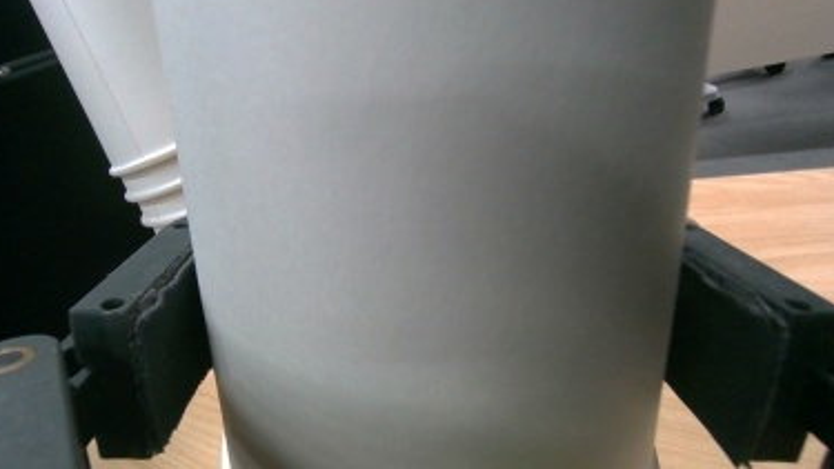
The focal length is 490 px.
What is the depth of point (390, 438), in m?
0.062
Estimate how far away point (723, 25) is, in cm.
121.1
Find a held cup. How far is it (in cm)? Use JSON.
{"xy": [437, 190], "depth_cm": 5.2}
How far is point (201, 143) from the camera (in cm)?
6.0
